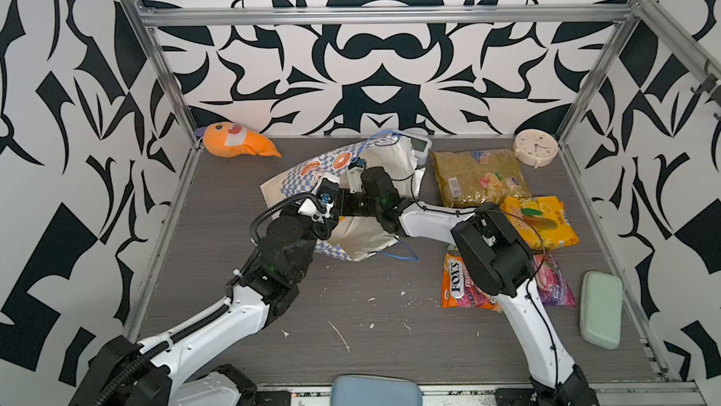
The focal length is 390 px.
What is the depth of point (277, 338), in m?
0.85
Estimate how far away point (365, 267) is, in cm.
95.7
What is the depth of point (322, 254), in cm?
79.9
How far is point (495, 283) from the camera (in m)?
0.60
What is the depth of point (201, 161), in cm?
121.7
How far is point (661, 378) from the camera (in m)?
0.81
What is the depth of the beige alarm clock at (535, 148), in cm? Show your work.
Edges: (514, 139), (556, 156)
True span ≈ 13.0 cm
Span in the image = √((556 − 514)² + (156 − 139)²) = 45 px
Distance = focal length × true span ÷ span in the image = 390 × 13.0 ÷ 45 = 112.7 cm
